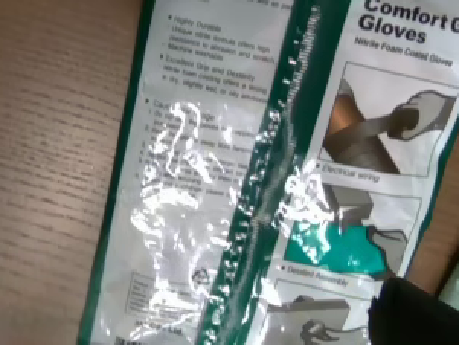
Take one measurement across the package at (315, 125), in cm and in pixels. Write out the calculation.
True span: about 13.0 cm
Opposite edges: (128, 89), (447, 151)
Span in the image = sqrt((447 - 128)^2 + (151 - 89)^2) = 325 px
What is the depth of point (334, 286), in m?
0.208
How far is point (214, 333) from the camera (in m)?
0.218
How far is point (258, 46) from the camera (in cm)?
18.6
